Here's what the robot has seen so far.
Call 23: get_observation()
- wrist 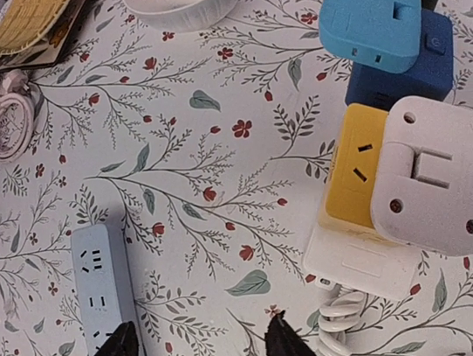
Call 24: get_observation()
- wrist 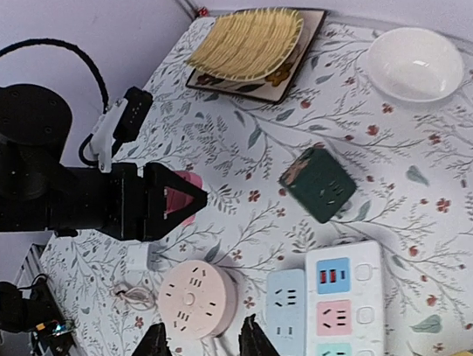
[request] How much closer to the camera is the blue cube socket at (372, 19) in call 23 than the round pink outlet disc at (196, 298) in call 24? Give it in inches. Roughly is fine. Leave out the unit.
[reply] 9
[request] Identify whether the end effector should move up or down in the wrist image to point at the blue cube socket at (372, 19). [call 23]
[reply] up
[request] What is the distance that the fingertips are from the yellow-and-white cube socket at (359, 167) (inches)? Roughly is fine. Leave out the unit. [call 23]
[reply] 4
